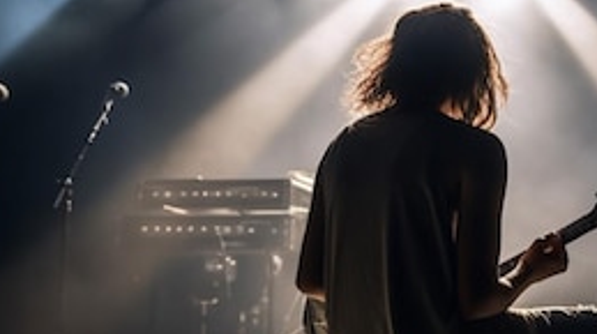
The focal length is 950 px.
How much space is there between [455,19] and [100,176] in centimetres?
587

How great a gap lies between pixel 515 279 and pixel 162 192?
3.90 meters

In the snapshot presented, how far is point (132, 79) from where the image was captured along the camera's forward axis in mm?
8359

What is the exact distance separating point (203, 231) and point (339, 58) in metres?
2.98

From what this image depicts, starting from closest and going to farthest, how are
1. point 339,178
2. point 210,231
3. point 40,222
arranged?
point 339,178 < point 210,231 < point 40,222

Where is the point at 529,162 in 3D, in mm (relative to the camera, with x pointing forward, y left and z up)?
(8103, -1994, 46)

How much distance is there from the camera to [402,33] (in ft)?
8.91

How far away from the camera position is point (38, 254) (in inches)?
312

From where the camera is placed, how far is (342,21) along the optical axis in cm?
837

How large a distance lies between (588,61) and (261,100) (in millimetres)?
2864

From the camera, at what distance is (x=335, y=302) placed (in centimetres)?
253

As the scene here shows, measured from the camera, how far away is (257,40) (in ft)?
27.8

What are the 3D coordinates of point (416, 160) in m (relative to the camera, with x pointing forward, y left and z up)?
(2.42, -0.30, 0.02)

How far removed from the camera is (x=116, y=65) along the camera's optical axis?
8.36m

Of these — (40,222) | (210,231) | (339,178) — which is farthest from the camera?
(40,222)

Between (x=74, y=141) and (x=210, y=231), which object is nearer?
(x=210, y=231)

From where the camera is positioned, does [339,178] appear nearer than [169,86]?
Yes

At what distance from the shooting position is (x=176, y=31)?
8455mm

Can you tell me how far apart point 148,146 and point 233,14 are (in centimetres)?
135

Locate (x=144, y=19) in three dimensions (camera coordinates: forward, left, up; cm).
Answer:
(844, 128, 124)

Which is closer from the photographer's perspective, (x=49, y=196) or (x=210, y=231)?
(x=210, y=231)

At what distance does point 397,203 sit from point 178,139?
6010mm

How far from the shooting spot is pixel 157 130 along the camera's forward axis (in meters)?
8.29
